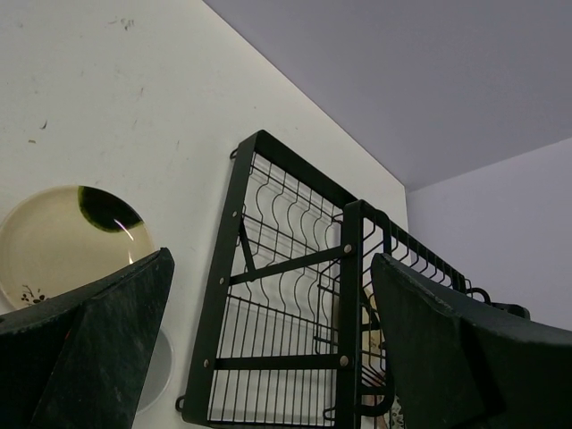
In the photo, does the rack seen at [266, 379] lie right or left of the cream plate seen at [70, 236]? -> right
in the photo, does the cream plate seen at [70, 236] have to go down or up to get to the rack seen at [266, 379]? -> down
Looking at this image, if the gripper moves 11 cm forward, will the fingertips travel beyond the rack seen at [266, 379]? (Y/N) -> Y
